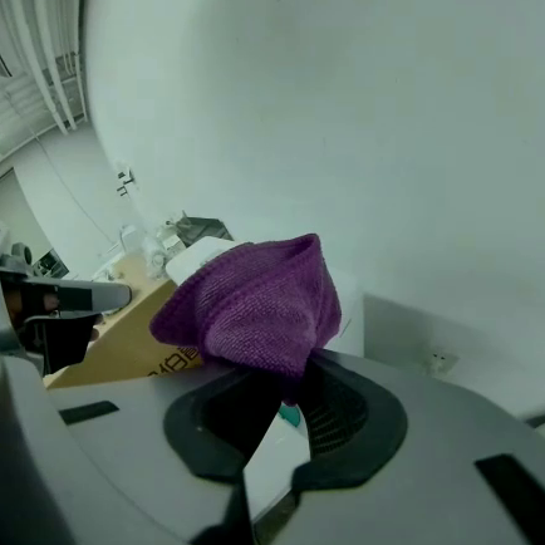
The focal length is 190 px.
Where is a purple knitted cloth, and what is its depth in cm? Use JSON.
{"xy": [263, 303], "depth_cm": 9.1}
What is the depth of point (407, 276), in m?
0.27
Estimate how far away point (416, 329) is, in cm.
30.4
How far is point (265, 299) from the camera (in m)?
0.09
